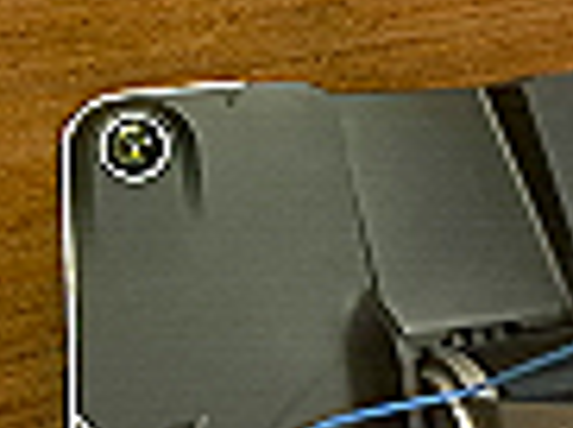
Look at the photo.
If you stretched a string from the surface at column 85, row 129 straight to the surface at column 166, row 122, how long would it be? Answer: 6.6 centimetres
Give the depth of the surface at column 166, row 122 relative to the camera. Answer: 46.4 centimetres
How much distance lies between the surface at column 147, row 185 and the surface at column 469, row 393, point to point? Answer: 27.4 centimetres
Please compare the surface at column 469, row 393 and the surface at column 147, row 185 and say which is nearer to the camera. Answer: The surface at column 469, row 393
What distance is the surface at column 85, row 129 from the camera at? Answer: 46.3 centimetres
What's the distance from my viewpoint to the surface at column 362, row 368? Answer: 42.5 centimetres
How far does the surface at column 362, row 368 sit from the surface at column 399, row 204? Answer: 16.1 centimetres
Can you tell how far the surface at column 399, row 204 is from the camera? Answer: 51.8 centimetres
